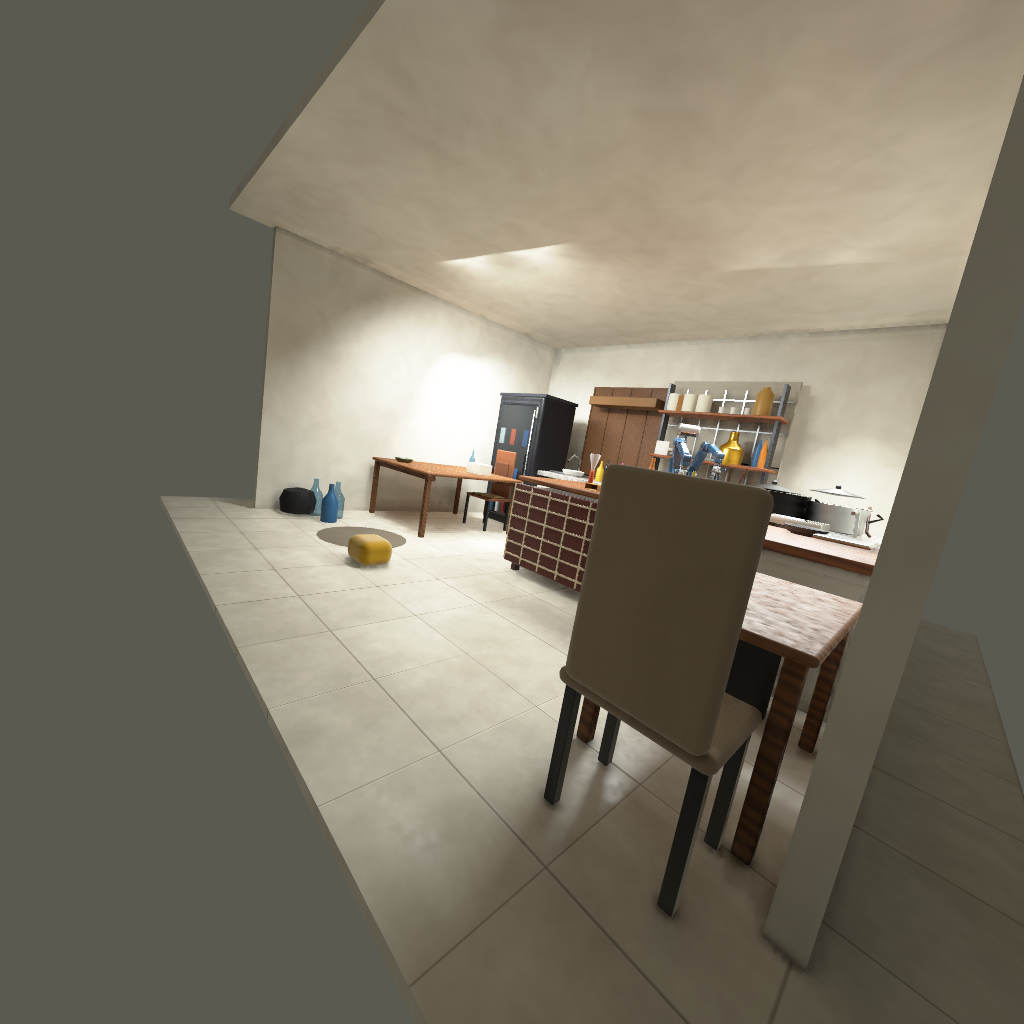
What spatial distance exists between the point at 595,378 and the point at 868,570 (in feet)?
18.113

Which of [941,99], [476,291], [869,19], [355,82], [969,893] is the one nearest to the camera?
[969,893]

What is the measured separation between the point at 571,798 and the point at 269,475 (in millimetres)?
4790

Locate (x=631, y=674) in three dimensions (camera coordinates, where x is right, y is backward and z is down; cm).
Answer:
(32.6, -115.0, 44.3)

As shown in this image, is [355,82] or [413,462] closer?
[355,82]

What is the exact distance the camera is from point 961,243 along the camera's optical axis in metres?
2.898

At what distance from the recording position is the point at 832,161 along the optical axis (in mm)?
2384

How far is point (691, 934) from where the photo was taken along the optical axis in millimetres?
1113

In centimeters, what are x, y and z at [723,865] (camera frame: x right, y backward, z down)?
(66.7, -132.9, 111.4)

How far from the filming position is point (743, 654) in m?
2.118

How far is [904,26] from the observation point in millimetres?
1664

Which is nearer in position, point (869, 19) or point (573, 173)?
point (869, 19)

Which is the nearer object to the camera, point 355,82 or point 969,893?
point 969,893

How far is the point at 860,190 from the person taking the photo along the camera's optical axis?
101.06 inches

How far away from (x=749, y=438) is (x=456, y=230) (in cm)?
406.8

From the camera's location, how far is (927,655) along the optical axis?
145.01 inches

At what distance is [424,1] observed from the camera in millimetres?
1878

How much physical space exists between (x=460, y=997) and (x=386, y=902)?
267 millimetres

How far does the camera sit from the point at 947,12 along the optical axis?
1595mm

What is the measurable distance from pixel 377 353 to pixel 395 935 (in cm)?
559.3

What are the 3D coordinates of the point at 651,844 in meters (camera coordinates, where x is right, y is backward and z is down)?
(0.450, -1.361, 1.073)

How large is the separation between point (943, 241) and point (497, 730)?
427.4 cm

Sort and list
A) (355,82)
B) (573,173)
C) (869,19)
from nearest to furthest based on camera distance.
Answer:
(869,19) < (355,82) < (573,173)
